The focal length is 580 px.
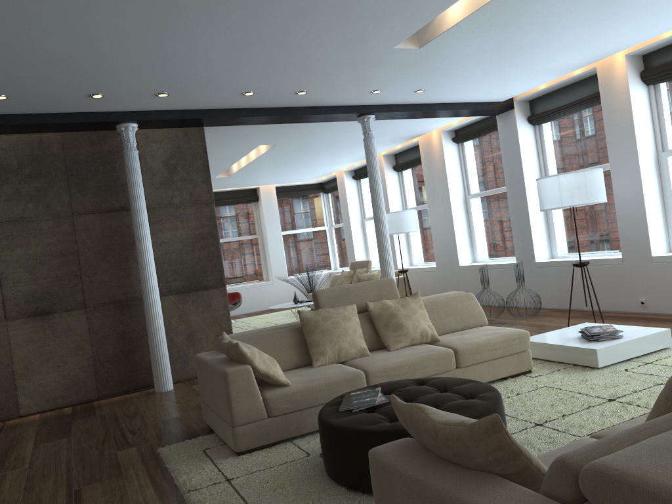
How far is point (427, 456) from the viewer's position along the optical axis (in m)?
1.82

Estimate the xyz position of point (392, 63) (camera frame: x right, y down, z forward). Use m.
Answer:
(0.56, -1.86, 5.74)

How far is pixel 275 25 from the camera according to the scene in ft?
14.4

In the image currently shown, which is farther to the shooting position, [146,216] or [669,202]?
[669,202]

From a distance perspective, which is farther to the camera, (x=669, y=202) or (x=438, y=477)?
(x=669, y=202)

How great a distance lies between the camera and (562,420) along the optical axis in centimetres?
361

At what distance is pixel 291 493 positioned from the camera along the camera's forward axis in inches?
122

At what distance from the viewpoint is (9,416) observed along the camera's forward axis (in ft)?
19.3

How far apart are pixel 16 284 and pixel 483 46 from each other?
5257 mm

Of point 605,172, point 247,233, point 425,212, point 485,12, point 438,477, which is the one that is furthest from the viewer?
point 247,233

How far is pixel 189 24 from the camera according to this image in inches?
163

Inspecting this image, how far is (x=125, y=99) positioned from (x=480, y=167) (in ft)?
19.7

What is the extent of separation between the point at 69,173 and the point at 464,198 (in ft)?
20.9

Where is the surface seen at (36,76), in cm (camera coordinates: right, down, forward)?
(-244, -143, 475)

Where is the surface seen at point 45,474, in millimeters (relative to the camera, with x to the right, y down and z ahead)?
(-2005, 1538, 4018)

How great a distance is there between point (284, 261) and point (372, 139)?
7.32 meters

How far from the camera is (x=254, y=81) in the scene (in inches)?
225

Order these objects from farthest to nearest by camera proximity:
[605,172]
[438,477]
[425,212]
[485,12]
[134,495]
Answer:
[425,212]
[605,172]
[485,12]
[134,495]
[438,477]

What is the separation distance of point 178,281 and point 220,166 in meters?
4.19

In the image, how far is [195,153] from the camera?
6.81m

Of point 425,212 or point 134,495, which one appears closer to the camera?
point 134,495

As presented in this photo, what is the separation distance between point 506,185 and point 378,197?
2347 mm

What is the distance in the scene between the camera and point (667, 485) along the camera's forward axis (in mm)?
1210
